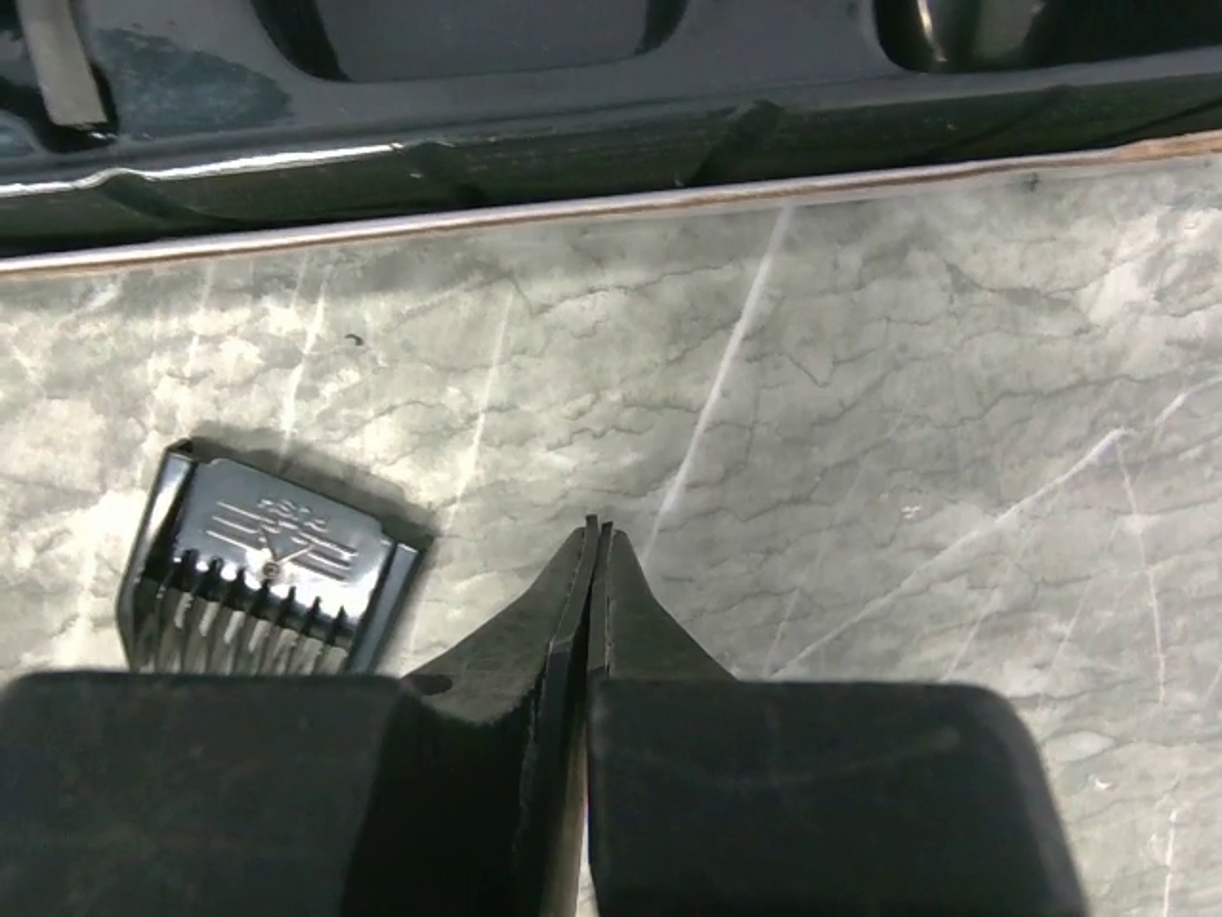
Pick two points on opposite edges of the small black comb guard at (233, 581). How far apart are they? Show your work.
Real size ≈ 4.8 cm
Endpoints: (133, 545), (385, 636)
Size in the image = √((385 − 133)² + (636 − 545)²) = 268 px
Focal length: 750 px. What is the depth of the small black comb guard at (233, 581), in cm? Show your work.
Depth = focal length × real size / size in the image = 750 × 4.8 / 268 = 13.4 cm
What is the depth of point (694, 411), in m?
0.146
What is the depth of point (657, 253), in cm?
13.8
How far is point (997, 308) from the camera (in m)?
0.146
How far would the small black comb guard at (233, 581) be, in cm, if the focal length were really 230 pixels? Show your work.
Depth = focal length × real size / size in the image = 230 × 4.8 / 268 = 4.1 cm
